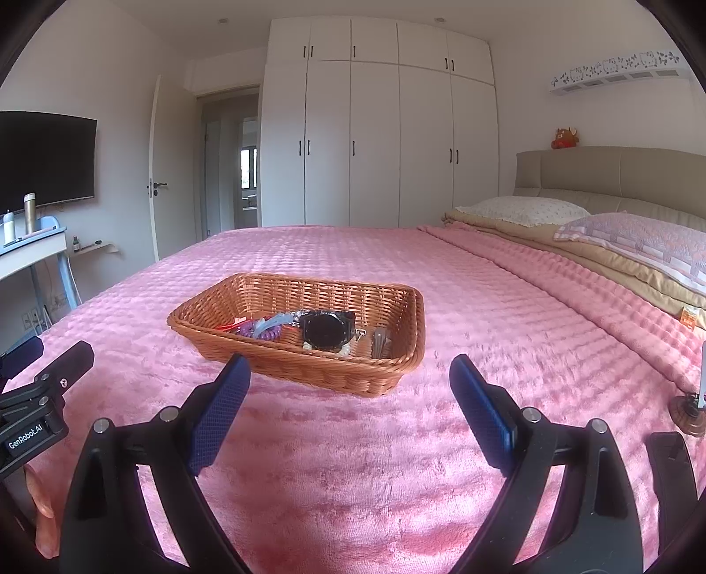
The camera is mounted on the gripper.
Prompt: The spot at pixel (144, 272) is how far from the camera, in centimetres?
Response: 63.5 cm

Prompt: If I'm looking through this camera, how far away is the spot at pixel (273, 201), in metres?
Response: 2.031 m

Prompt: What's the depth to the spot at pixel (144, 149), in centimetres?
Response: 154.8 cm

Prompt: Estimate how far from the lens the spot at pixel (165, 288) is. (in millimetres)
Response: 505 mm

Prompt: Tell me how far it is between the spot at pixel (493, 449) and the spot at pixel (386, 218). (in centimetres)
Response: 219.1 cm

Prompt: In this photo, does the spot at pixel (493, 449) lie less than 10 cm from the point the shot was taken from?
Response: Yes

